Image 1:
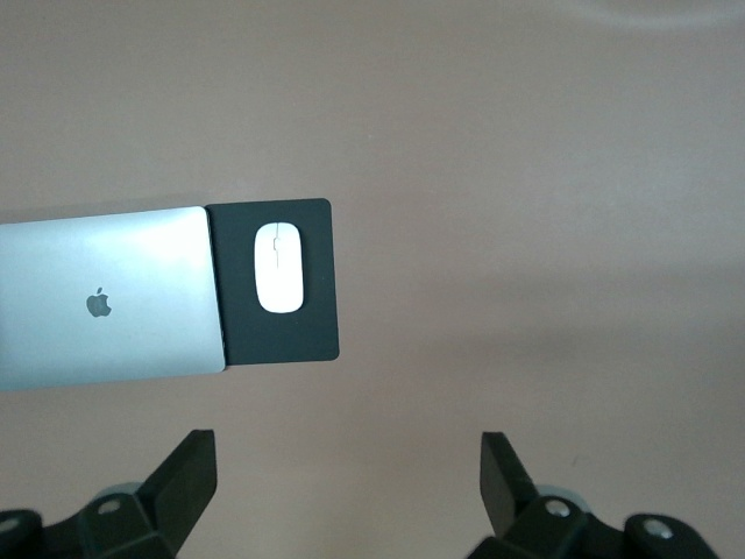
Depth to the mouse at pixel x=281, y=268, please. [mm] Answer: 569
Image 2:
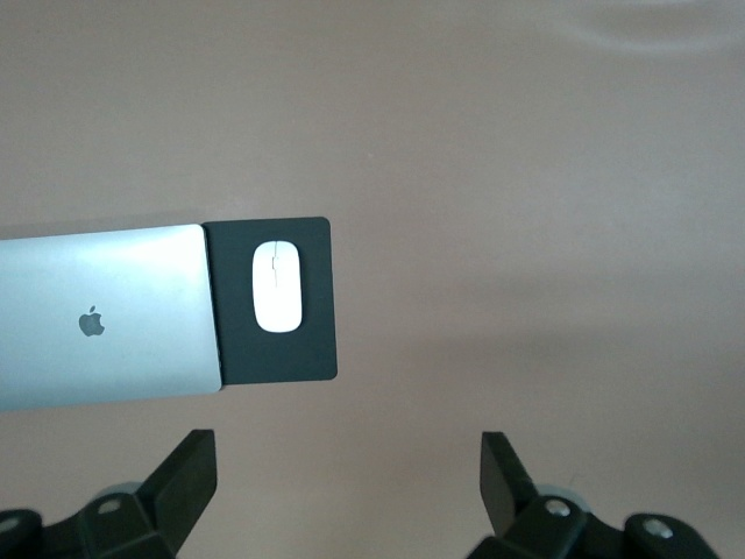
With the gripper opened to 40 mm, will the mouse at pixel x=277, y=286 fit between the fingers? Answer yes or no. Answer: no
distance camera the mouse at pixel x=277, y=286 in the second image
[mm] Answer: 563
